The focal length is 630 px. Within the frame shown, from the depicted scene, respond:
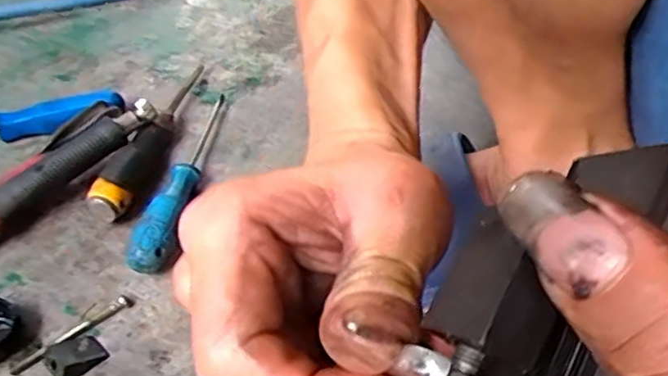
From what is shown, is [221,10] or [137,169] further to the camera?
[221,10]

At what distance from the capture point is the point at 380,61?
0.870ft

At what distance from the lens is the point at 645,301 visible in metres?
0.10

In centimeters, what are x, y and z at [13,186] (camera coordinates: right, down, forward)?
(-22.6, 0.0, 47.1)

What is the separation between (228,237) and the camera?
0.546 feet

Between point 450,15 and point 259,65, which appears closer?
point 450,15

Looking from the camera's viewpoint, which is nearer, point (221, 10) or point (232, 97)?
point (232, 97)

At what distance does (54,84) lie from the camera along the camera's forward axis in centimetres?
62.1

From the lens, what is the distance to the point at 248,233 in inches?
6.54

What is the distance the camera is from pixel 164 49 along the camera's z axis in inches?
26.08

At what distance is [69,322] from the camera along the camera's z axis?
0.42 meters

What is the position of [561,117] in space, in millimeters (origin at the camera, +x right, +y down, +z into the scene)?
(115, -35, 314)

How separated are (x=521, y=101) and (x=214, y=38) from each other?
17.25 inches

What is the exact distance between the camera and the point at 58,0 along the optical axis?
75.4cm

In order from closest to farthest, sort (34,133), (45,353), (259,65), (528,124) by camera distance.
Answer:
(528,124), (45,353), (34,133), (259,65)

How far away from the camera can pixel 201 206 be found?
6.92 inches

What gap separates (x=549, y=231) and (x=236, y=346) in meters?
0.08

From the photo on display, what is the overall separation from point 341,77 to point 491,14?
0.07m

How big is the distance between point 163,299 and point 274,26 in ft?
1.17

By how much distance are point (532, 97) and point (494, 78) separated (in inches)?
0.83

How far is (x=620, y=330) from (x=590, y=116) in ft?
0.78

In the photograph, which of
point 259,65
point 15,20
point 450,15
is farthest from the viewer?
point 15,20

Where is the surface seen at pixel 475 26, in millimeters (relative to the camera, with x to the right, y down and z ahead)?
(62, -70, 276)
